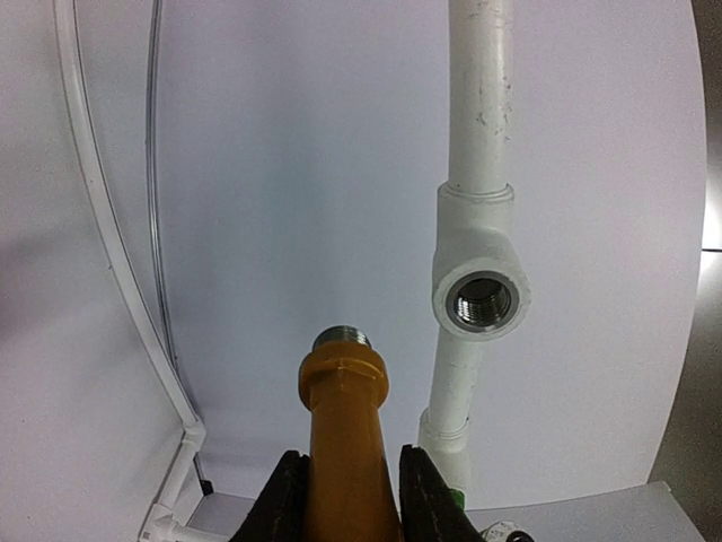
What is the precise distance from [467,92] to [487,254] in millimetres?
62

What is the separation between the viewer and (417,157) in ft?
1.681

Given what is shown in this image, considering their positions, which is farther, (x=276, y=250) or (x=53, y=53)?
(x=276, y=250)

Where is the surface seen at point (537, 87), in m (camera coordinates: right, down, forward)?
(0.265, -0.264, 0.472)

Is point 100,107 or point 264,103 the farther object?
point 264,103

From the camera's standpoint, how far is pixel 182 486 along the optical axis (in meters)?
0.567

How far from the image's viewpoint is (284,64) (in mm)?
502

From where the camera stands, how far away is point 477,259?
0.471ft

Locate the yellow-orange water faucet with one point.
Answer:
[344,429]

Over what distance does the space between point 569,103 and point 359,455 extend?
577 millimetres

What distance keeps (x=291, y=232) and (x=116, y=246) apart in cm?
24.5

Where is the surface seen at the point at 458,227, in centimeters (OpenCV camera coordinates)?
(4.3, -1.8, 15.3)

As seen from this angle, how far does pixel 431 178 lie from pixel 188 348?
0.473 metres

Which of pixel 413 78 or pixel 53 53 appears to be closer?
pixel 53 53

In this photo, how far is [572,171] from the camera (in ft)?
1.615

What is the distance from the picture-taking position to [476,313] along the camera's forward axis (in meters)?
0.151

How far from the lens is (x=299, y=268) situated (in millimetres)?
562

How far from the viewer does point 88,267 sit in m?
0.385
